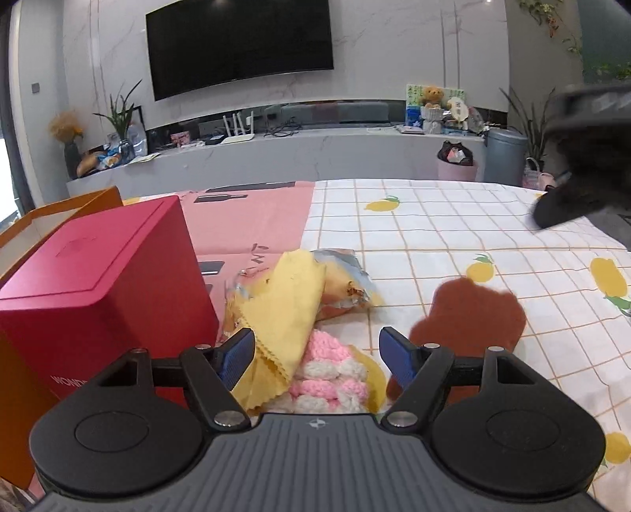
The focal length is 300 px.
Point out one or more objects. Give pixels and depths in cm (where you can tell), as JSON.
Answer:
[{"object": "flat brown bear-shaped sponge", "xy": [469, 315]}, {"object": "big red box", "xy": [103, 284], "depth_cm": 10.8}, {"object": "crinkly silver snack packet", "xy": [347, 288], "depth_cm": 23.9}]

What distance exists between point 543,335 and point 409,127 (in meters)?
1.668

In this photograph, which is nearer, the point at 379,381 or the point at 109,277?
the point at 109,277

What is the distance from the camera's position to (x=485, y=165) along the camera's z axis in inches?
55.19

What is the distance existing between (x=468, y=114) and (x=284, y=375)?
192.0 cm

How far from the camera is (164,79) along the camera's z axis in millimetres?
1456

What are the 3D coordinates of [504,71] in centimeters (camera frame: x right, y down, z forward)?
(122.0, -124.4, 131.0)

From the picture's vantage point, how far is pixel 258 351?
6.66 inches

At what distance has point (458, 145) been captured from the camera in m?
1.208

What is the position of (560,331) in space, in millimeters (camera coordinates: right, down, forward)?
(227, 63, 198)

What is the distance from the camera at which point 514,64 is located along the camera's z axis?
1.262 metres

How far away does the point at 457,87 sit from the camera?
1.450m

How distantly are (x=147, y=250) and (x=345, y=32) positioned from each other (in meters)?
1.818

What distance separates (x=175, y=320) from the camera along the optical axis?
16.6 cm

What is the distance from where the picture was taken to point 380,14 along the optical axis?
1.241 m

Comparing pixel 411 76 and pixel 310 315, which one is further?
pixel 411 76

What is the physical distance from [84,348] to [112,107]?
230.7 cm

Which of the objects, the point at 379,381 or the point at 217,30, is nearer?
the point at 379,381
